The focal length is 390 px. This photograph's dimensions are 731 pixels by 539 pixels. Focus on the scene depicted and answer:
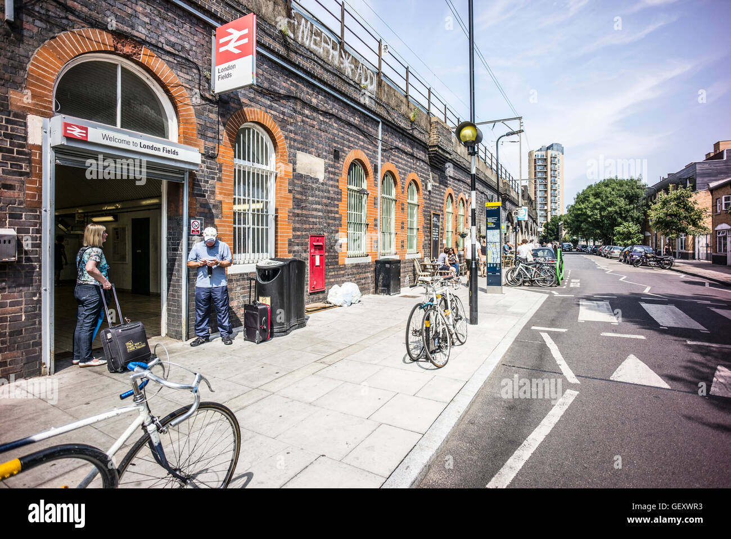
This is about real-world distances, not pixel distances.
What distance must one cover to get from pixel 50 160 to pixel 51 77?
3.71 feet

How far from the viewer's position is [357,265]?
1199 centimetres

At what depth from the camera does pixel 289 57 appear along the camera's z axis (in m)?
8.81

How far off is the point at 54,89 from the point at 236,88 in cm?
259

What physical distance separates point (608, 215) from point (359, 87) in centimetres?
6057

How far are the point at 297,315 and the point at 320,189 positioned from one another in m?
3.91

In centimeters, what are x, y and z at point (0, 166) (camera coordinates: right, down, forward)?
(-432, -122, 458)

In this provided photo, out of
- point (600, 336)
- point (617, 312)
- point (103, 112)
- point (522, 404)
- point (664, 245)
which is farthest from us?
point (664, 245)

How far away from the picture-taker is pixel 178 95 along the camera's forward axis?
658cm

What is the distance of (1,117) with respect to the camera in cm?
458

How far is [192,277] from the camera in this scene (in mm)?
6867

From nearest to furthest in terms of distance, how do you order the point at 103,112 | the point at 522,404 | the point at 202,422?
the point at 202,422
the point at 522,404
the point at 103,112

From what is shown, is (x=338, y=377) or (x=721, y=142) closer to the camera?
(x=338, y=377)

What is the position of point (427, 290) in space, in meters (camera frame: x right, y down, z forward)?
(0.94, 0.31, 5.89)

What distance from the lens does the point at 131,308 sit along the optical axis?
9.79 m

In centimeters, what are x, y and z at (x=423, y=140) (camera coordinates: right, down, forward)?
(248, -547, 1645)

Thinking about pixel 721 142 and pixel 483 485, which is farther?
pixel 721 142

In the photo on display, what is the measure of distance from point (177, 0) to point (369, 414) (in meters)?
7.23

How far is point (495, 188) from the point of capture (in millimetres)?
32312

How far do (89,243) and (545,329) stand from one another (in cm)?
838

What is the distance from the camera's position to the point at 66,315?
8.84 m
